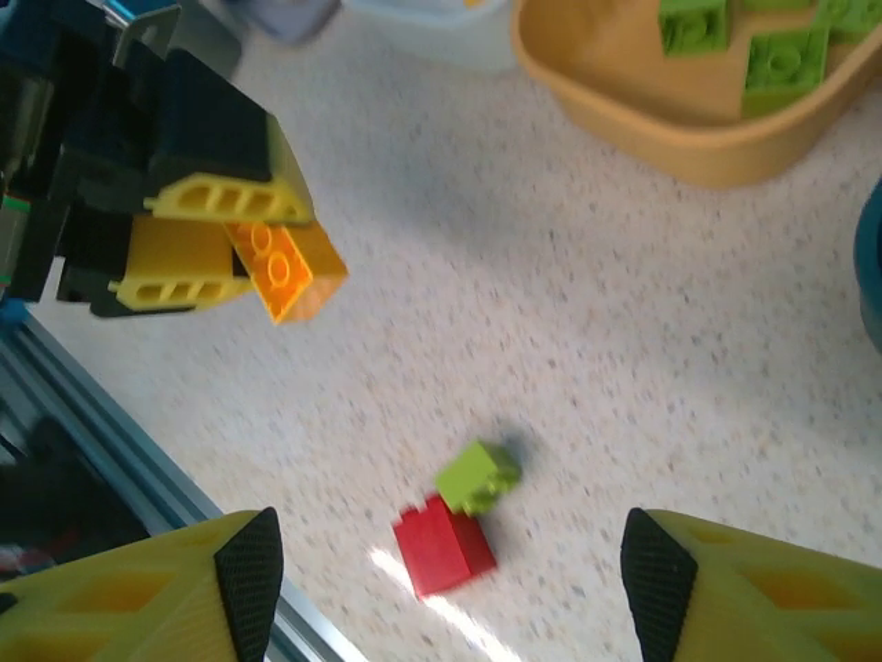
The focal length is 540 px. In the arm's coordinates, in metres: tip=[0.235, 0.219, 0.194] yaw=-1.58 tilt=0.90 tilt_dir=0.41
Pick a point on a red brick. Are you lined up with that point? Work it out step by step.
Red brick: at (445, 546)
Spot straight below the gripper: (631, 528)
Gap right in the picture ≈ -0.082 m
Gap up in the picture ≈ -0.007 m
Picture right, in the arm's axes = (cos(yaw), sin(yaw)) = (cos(-1.58), sin(-1.58)) = (-0.009, -1.000)
Picture up, in the arm's axes = (-sin(yaw), cos(yaw)) = (1.000, -0.009)
Move = gap right · picture right + gap up · picture up = -0.082 · (-0.009, -1.000) + (-0.007) · (1.000, -0.009) = (-0.006, 0.082) m
Target = tip + move = (0.235, 0.219) + (-0.006, 0.082) = (0.229, 0.301) m
Length of the move = √((-0.006)² + 0.082²) = 0.082 m
Lined up (within 0.02 m)? 0.082 ≥ 0.02, so no
